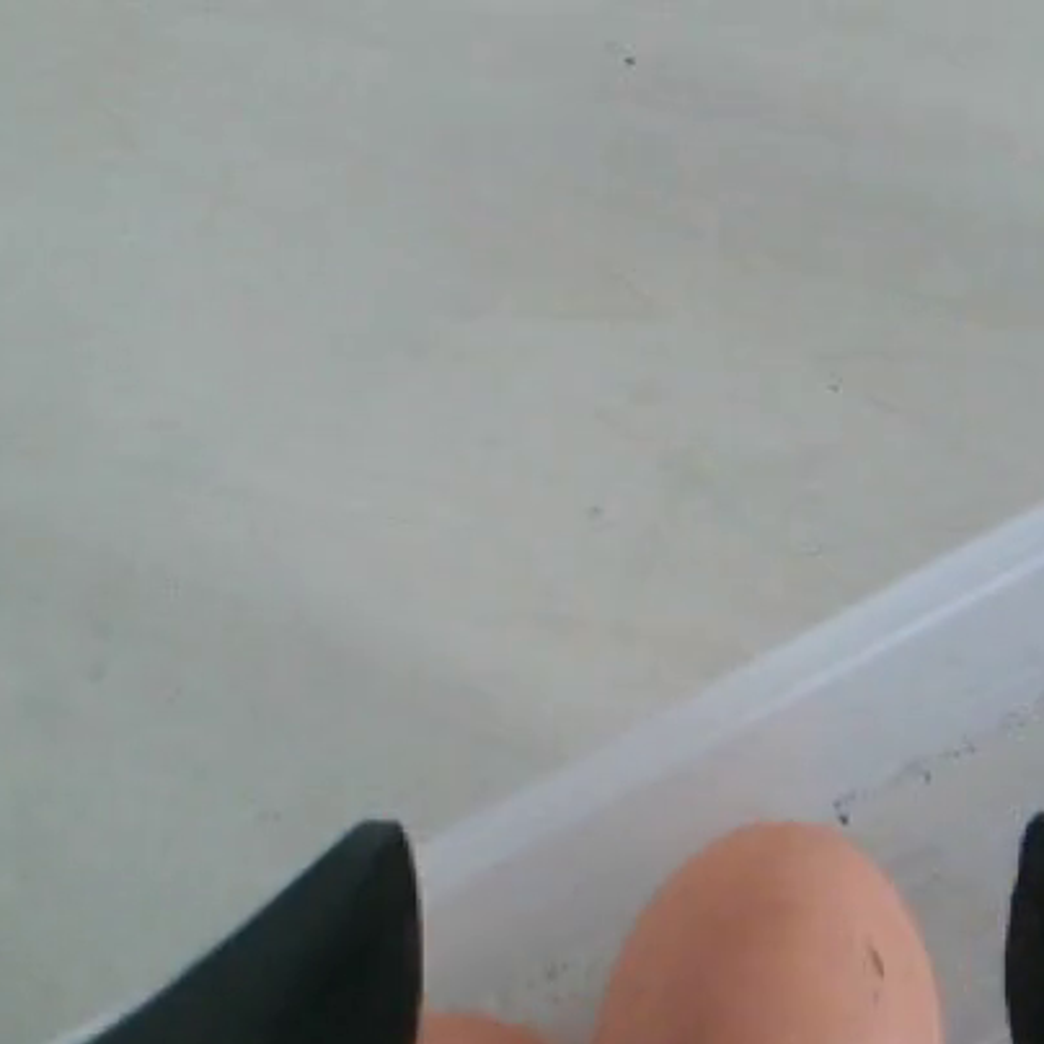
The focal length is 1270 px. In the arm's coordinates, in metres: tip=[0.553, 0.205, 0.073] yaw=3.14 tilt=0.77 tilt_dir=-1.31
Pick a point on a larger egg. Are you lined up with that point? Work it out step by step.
Larger egg: at (768, 1037)
Spot straight below the gripper: (761, 933)
Offset right in the picture ≈ 0.001 m
Offset up in the picture ≈ -0.011 m
Picture right, in the arm's axes = (cos(yaw), sin(yaw)) = (cos(3.14), sin(3.14)) = (-1.000, 0.002)
Picture up, in the arm's axes = (-sin(yaw), cos(yaw)) = (-0.002, -1.000)
Move = offset right × picture right + offset up × picture up = 0.001 × (-1.000, 0.002) + (-0.011) × (-0.002, -1.000) = (-0.001, 0.011) m
New position = tip + move = (0.553, 0.205) + (-0.001, 0.011) = (0.552, 0.216) m
Distance to move = √((-0.001)² + 0.011²) = 0.011 m
Lined up (within 0.02 m)? 0.011 < 0.02, so yes
